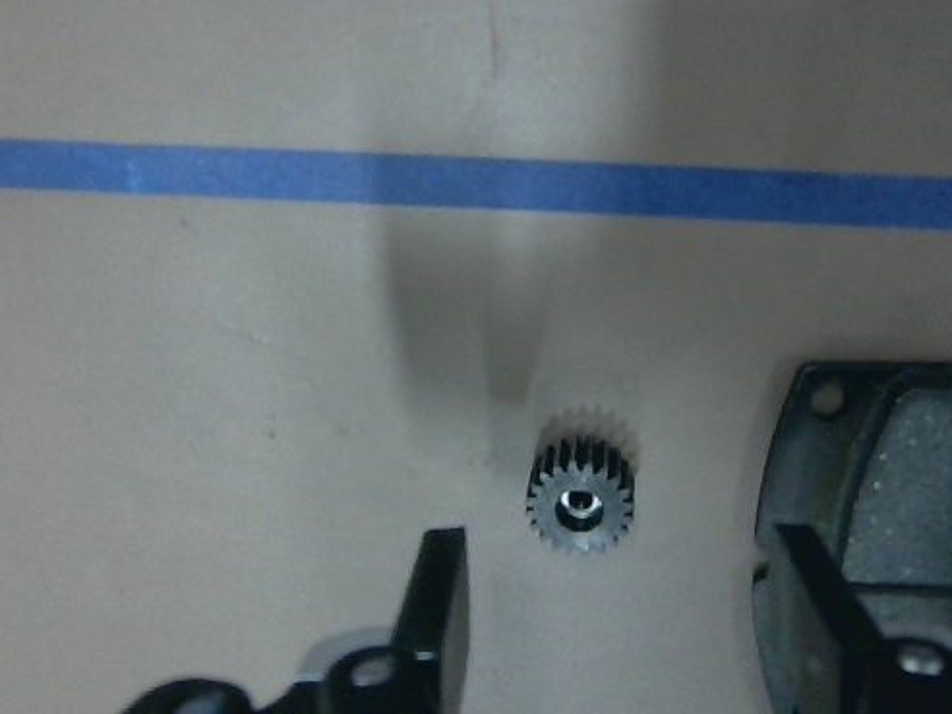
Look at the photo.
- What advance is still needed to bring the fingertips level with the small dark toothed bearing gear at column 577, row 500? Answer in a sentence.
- Along the gripper's pointing direction, the small dark toothed bearing gear at column 577, row 500 lies ahead of the fingertips by 0.022m.
